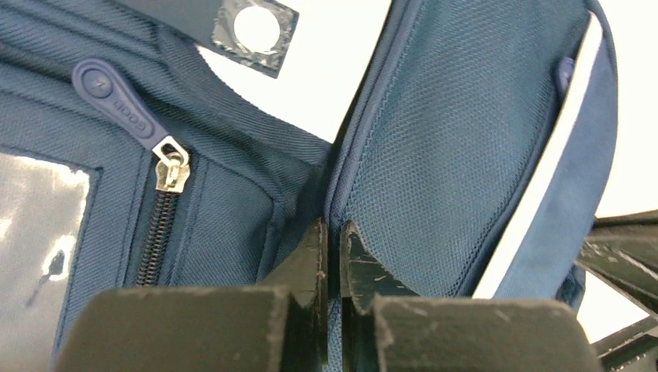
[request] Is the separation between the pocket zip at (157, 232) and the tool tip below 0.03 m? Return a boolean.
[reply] False
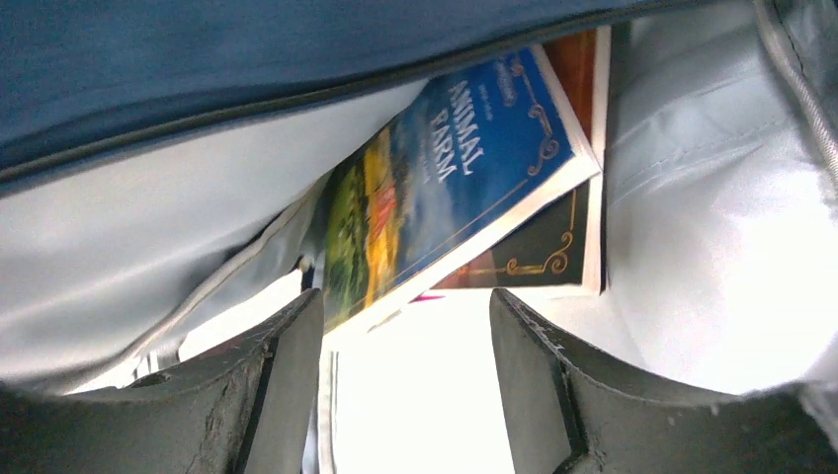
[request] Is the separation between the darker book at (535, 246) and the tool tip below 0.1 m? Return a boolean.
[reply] True
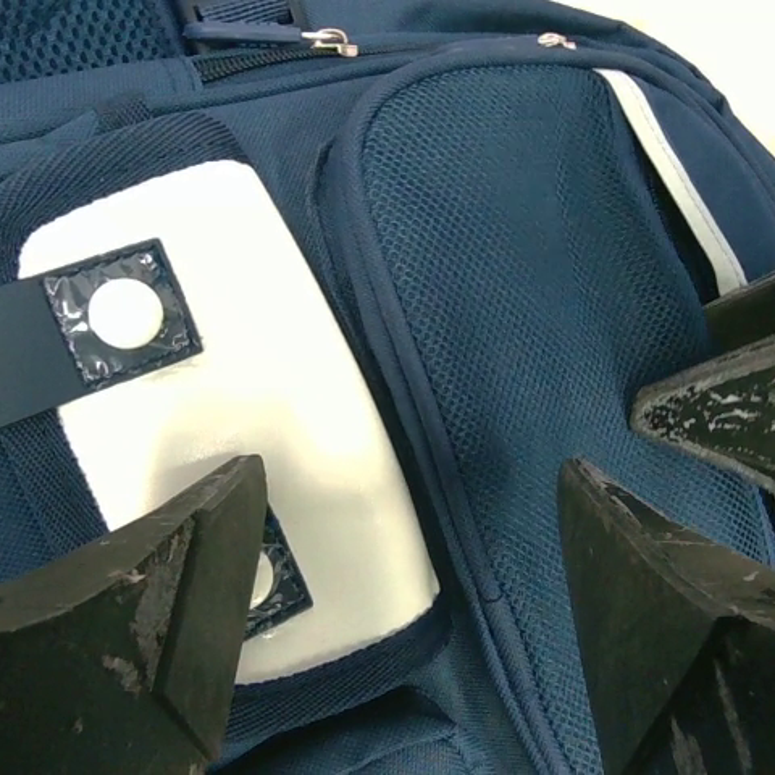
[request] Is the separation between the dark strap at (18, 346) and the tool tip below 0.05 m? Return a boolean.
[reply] False
